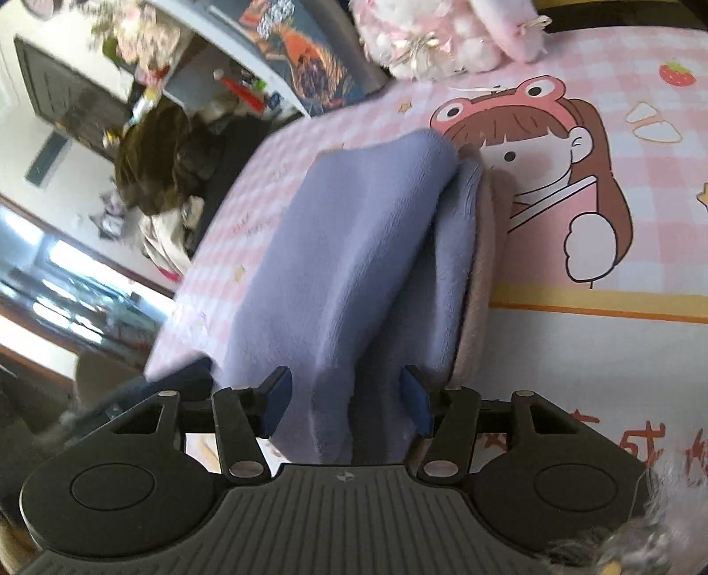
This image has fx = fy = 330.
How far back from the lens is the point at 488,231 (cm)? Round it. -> 15 centimeters, roughly.
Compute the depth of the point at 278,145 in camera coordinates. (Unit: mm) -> Approximately 580 millimeters.
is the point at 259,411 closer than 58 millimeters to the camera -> No.
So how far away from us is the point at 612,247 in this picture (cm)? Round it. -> Its depth is about 13 centimeters.
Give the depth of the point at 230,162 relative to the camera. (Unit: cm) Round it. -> Roughly 65 centimeters.
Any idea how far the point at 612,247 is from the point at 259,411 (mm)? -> Looks like 185 millimeters.
